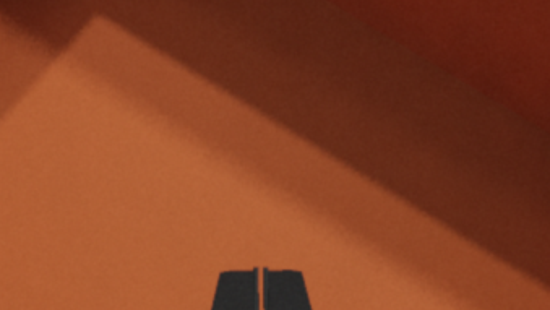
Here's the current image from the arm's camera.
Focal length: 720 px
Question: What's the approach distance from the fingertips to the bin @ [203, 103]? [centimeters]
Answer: 10.7

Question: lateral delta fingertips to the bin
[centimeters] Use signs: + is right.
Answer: -1.9

